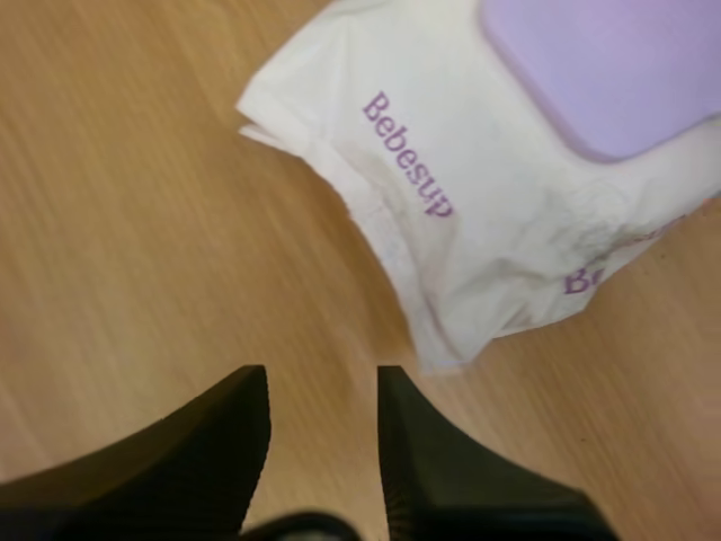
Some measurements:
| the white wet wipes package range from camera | 122 millimeters |
